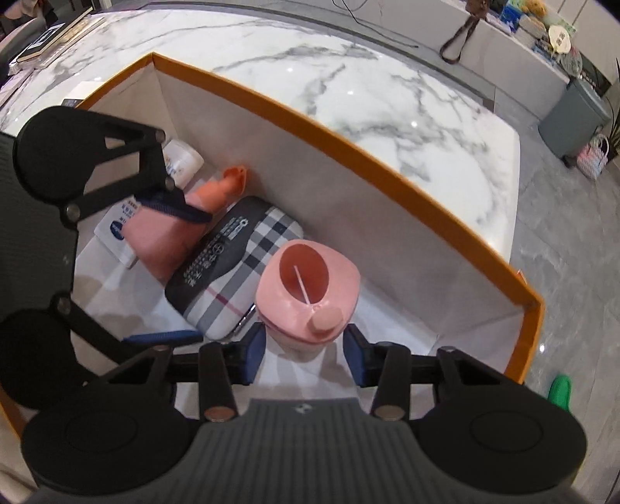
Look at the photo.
Q1. i need the depth for the point at <273, 301>
A) 7.0 centimeters
B) 12.8 centimeters
A1. B

Q2. Depth estimate for the point at <102, 207>, please.
A) 10.8 centimeters
B) 16.1 centimeters
A2. A

Q3. what depth is the point at <136, 295> at
A) 11.4 centimeters
B) 36.1 centimeters
C) 20.3 centimeters
D) 6.4 centimeters
A3. C

Q4. depth from camera for the point at <150, 107>
A) 18.4 centimeters
B) 34.3 centimeters
A4. A

Q5. I need to know: is the point at <374, 51> over 77 centimeters from the camera?
A) Yes
B) No
A5. B

Q6. Tell me how far it is between the point at <273, 301> and the point at <288, 81>.
A) 45.9 centimeters
B) 29.1 centimeters
A6. B

